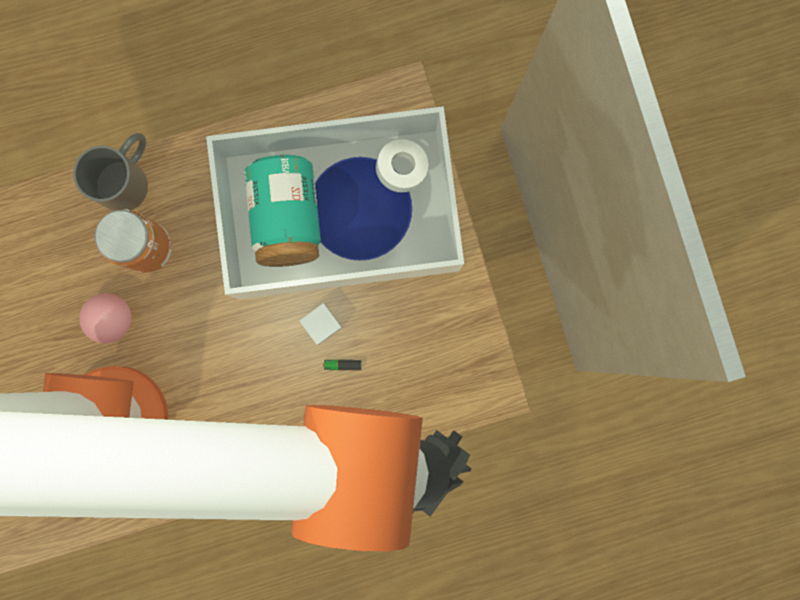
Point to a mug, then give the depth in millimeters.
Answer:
(110, 175), 1496 millimeters

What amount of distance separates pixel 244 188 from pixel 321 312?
8.05 inches

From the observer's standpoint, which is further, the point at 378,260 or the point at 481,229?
the point at 481,229

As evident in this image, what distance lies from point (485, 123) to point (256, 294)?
0.98 metres

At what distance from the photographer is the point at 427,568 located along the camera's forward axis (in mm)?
2236

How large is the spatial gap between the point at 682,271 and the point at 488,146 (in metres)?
1.06

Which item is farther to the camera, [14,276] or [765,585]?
[765,585]

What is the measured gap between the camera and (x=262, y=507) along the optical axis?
911 mm

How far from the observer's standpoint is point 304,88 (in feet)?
7.50

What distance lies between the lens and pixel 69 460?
84.5 centimetres

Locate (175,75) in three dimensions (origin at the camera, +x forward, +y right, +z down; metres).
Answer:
(2.288, -0.466, -0.466)

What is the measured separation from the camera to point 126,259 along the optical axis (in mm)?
1353

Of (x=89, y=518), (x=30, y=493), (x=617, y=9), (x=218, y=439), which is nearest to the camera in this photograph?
(x=30, y=493)

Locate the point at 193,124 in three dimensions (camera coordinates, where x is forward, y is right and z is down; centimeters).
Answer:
(228.2, -42.8, -36.3)

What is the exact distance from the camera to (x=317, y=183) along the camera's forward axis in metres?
1.45

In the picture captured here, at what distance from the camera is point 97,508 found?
865 millimetres

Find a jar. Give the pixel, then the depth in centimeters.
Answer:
(282, 210), 136.8 centimeters

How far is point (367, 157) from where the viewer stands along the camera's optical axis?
4.757 feet

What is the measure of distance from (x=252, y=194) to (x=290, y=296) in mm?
170
